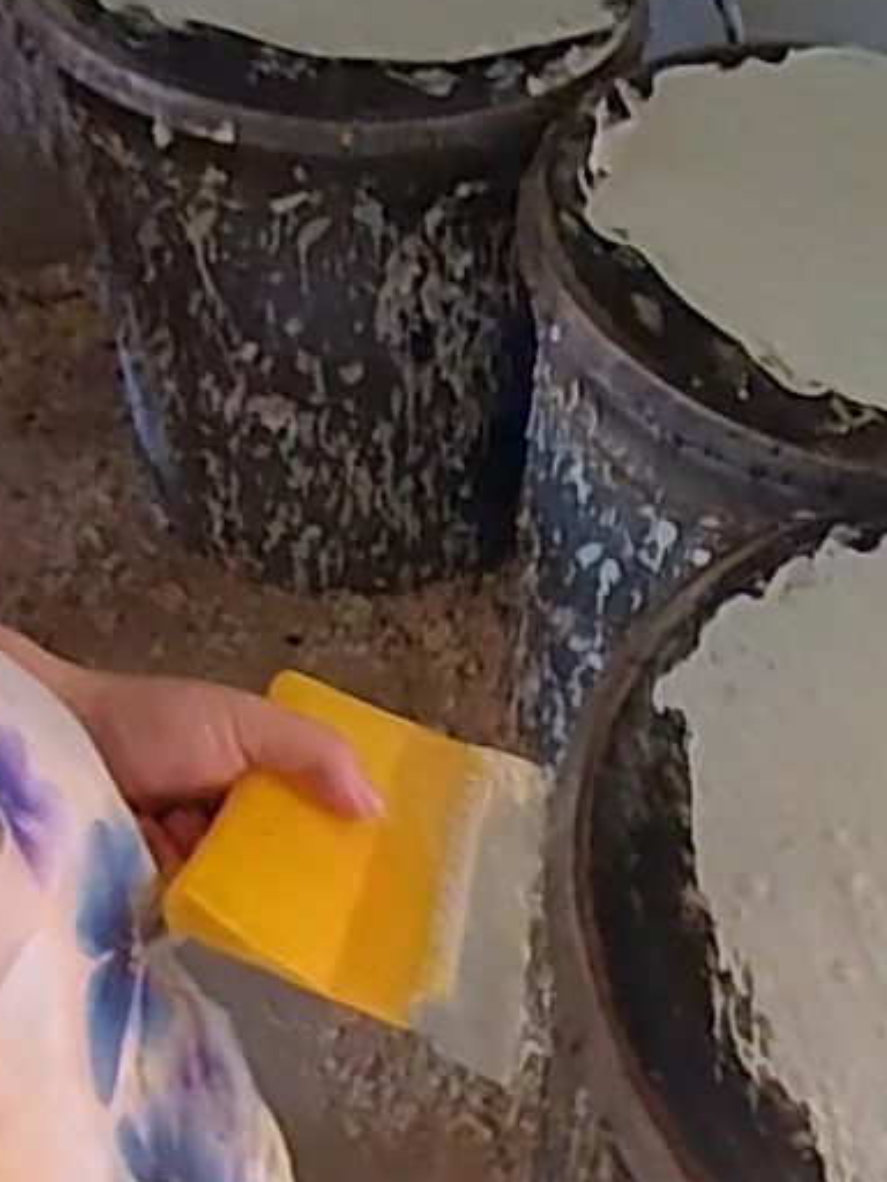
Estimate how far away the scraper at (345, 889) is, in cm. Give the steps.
Opposite edges: (163, 891), (522, 1058)
Real size: about 13.1 cm
Size in the image = sqrt((522 - 163)^2 + (1058 - 891)^2) = 396 px
Focal length: about 1390 px
Distance from the camera = focal length * real size / size in the image = 1390 * 13.1 / 396 = 46.0 cm
